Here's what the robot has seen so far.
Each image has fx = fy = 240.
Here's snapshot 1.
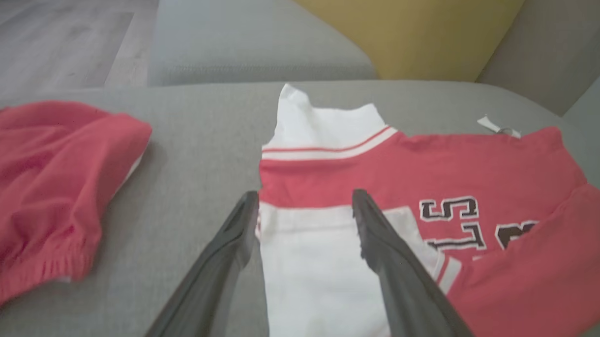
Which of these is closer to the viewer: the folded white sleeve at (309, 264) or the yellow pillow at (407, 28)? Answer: the folded white sleeve
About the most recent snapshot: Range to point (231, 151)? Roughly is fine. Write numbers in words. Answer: two hundred forty millimetres
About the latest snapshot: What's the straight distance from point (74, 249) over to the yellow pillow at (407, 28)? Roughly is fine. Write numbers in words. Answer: seven hundred twenty-nine millimetres
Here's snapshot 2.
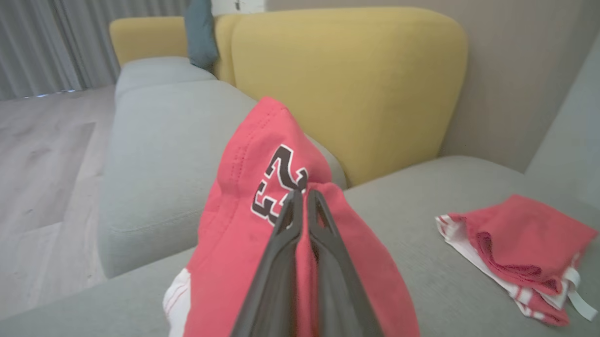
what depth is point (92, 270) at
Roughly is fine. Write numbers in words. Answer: seven hundred nineteen millimetres
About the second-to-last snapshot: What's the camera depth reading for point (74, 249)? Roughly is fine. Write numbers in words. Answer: one hundred thirty-four millimetres
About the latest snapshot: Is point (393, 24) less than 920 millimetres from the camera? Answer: yep
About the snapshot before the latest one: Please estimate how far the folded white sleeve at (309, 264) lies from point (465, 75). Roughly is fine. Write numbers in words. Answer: seven hundred eighty-five millimetres
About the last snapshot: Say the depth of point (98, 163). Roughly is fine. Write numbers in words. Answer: one thousand two hundred sixty-five millimetres
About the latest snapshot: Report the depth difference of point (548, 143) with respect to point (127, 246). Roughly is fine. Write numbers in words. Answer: two hundred eighty-nine millimetres
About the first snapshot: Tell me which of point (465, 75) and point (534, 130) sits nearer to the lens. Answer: point (534, 130)
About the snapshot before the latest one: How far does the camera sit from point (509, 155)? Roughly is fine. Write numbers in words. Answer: two hundred ninety-nine millimetres
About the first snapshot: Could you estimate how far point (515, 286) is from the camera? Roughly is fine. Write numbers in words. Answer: one hundred seventy millimetres
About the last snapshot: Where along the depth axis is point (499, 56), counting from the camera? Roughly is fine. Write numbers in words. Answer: five hundred seventy-three millimetres
